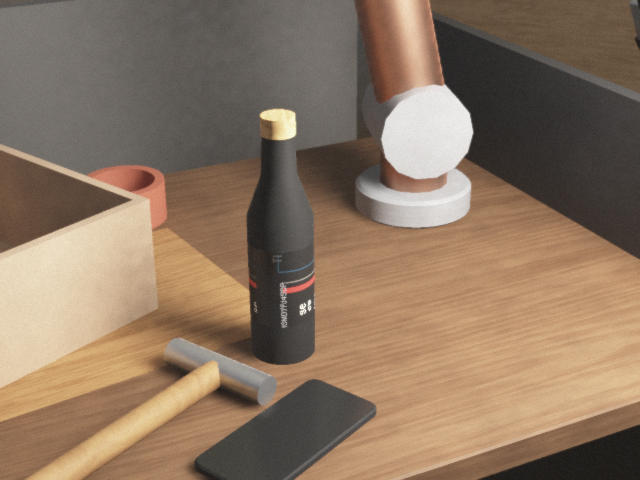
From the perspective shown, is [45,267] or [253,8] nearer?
[45,267]

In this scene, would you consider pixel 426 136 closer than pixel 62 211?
No

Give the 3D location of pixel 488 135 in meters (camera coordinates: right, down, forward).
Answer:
(0.219, -0.136, 1.390)

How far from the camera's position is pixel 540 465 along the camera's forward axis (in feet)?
4.705

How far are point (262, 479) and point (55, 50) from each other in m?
0.880

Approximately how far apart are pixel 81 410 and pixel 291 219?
244 mm

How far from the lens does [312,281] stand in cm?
96.7

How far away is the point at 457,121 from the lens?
120.6 cm

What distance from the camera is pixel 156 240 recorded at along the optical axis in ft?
4.014

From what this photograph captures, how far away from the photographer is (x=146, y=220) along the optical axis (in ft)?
3.389

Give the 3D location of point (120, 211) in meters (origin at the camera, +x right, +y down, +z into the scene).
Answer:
(-0.187, -0.027, 1.003)

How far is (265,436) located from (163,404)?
0.295 ft

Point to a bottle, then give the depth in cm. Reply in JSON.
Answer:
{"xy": [280, 250], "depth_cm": 93.2}

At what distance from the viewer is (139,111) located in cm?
159.2

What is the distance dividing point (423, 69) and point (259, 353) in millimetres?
399

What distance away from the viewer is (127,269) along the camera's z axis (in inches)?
40.60

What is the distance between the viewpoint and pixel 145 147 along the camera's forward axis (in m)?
1.619

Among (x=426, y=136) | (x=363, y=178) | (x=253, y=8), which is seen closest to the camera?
(x=426, y=136)
